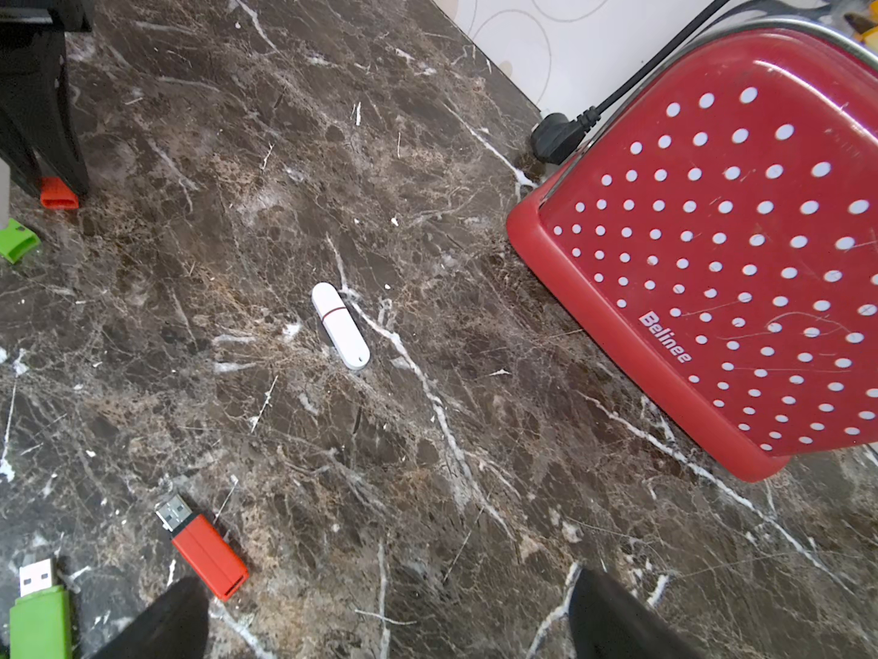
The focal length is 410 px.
**To close the gap between the capped white drive at pixel 339,326 and the uncapped red usb drive at pixel 206,549 by moving only the capped white drive at pixel 339,326, which way should the arm slide it in the image, right or left?**
Left.

**To stop the capped white drive at pixel 339,326 from being pushed sideways into the uncapped red usb drive at pixel 206,549, which side of the capped white drive at pixel 339,326 should a stopper go on, left or right, as the camera sees it?**
Left.

